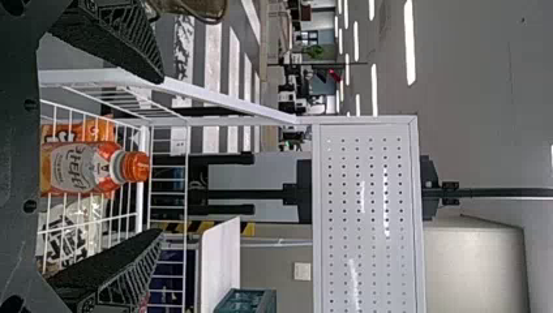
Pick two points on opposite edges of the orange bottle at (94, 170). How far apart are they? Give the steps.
Physical size ≈ 6.1 cm
Edges: (94, 143), (95, 193)
Size in the image = √((95 − 94)² + (193 − 143)²) = 50 px
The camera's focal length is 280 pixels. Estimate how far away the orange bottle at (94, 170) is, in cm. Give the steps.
Distance = focal length × physical size / size in the image = 280 × 6.1 / 50 = 34.2 cm
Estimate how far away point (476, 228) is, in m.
1.95
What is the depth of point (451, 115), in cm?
292.2
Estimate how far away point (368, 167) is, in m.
0.51
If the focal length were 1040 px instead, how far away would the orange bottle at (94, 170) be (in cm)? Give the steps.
Distance = focal length × physical size / size in the image = 1040 × 6.1 / 50 = 126.9 cm
